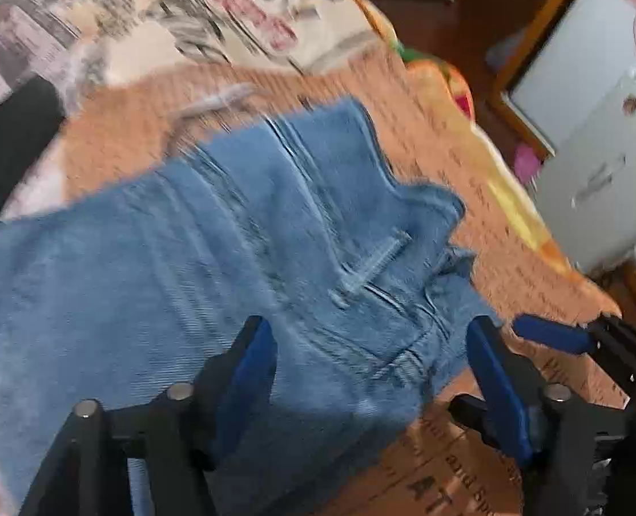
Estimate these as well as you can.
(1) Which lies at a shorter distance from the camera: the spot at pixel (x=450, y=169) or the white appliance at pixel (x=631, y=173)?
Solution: the spot at pixel (x=450, y=169)
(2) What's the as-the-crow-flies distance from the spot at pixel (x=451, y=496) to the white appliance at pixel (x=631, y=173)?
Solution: 88.9 centimeters
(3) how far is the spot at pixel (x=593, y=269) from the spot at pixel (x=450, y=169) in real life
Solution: 81.3 centimeters
